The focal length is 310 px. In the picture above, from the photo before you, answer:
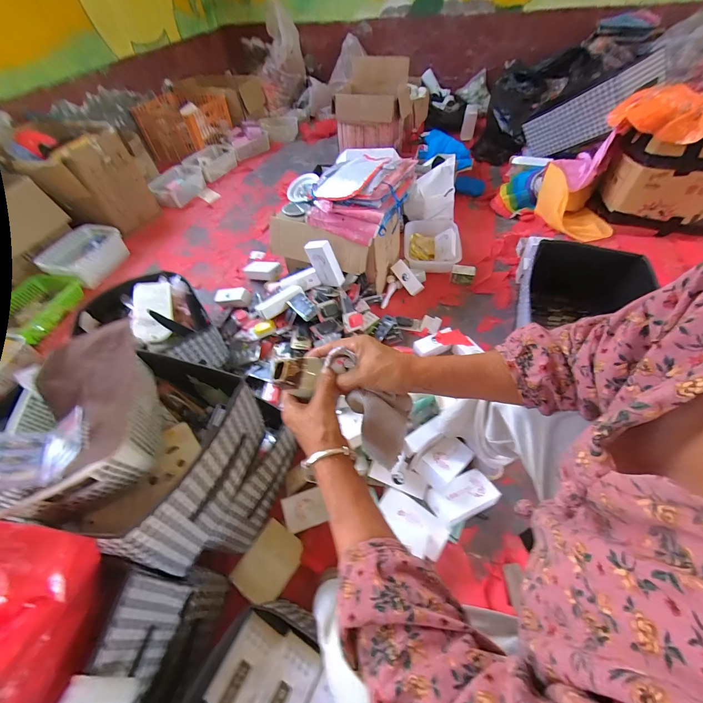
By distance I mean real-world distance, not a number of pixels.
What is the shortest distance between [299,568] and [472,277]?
105.7 cm

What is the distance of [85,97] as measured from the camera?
156.1 cm

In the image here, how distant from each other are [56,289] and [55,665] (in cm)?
138.8

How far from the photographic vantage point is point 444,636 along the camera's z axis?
0.209 metres

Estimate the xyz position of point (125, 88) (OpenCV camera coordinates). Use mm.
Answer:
(-1266, -1475, 1727)

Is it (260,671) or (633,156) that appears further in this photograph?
(633,156)

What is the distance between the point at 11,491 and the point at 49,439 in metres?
0.094

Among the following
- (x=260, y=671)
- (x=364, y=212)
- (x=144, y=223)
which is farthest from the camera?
(x=144, y=223)

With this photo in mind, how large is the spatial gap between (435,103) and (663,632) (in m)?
2.715

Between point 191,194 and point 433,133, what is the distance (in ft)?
4.167

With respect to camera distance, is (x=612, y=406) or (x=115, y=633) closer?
(x=612, y=406)

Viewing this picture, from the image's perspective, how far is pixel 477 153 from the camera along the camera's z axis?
1.800 meters

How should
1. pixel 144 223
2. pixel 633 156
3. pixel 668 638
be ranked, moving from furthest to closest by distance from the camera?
pixel 144 223, pixel 633 156, pixel 668 638

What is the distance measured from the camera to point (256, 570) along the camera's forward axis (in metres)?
0.668

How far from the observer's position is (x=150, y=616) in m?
0.445

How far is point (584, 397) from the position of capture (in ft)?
1.010

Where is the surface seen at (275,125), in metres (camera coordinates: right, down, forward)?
(-0.492, -1.458, 1.984)

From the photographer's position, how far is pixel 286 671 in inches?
18.75

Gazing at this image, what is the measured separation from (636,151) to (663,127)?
0.089m

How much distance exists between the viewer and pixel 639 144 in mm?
1132

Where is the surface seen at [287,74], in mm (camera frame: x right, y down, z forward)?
(-418, -1809, 2007)

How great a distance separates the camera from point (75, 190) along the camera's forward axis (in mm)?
1278

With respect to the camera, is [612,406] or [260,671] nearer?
[612,406]
